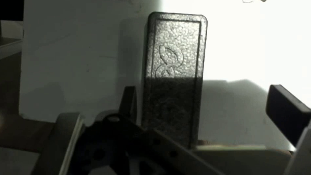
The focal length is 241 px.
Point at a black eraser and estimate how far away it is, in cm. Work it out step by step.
Position in the image: (174, 72)
Opposite edges: (142, 77), (202, 82)
Size in the image = sqrt((202 - 142)^2 + (82 - 77)^2) = 60 px
Physical size: about 5.6 cm
Distance from the camera = focal length * physical size / size in the image = 241 * 5.6 / 60 = 22.5 cm
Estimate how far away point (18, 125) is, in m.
0.51
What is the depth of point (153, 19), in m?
0.22
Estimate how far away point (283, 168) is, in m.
0.08
